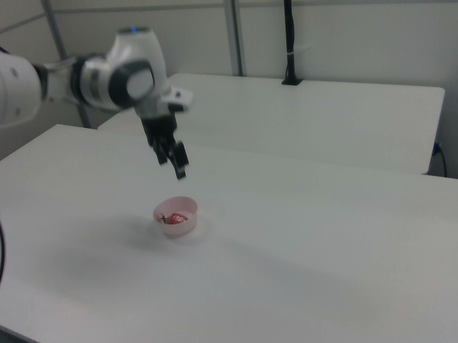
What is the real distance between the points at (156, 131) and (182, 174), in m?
0.120
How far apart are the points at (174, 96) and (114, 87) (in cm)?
15.6
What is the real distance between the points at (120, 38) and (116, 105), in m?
0.132
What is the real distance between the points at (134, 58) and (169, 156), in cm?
24.4
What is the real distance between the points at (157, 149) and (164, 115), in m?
0.135
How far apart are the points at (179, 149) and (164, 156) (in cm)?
13.3
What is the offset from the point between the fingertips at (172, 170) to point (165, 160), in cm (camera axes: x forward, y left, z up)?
3.0, 2.2, 2.5
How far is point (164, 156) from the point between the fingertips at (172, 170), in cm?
4.8
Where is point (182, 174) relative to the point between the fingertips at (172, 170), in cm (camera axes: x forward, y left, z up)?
-5.1, -2.8, -0.8
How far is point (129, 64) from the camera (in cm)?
80.7
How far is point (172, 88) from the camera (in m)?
0.933
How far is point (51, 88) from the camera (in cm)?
79.7
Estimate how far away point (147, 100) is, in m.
0.896
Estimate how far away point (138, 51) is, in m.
0.829
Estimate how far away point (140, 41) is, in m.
0.830
